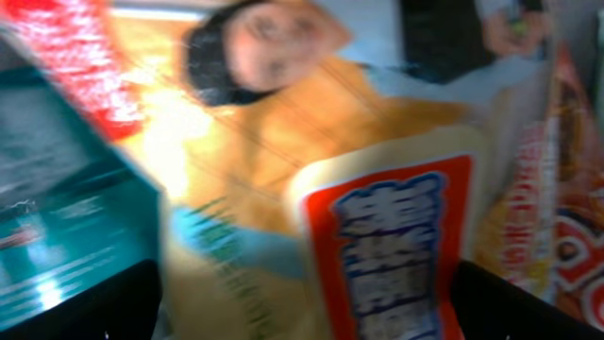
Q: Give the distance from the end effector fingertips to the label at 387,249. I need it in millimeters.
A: 29 millimeters
